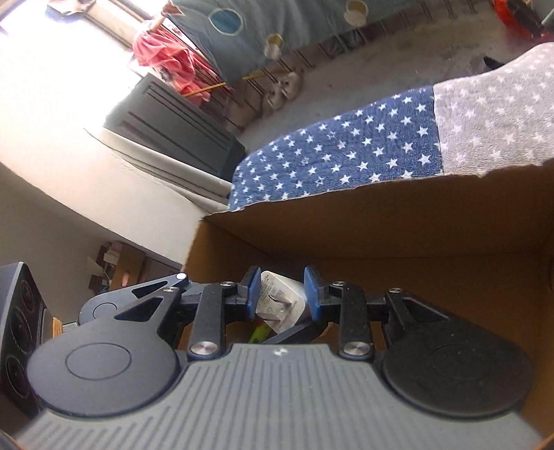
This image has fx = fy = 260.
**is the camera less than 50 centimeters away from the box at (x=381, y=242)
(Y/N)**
Y

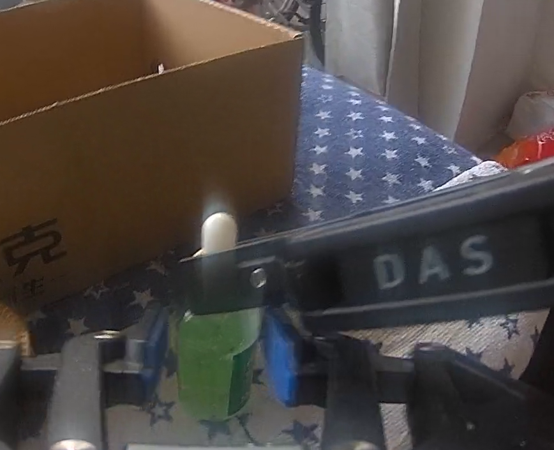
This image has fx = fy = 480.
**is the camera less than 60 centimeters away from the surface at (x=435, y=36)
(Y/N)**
N

